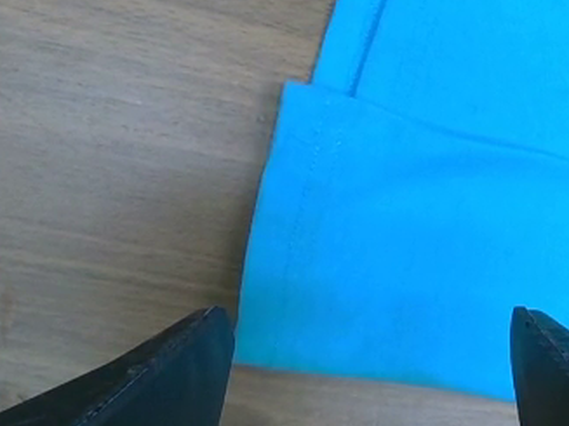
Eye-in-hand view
Estimate depth: point 517,120. Roughly is fine. around 23 centimetres
Estimate depth: point 66,110. Roughly is fine. around 21 centimetres
Estimate depth: point 435,186. Roughly is fine. around 22 centimetres
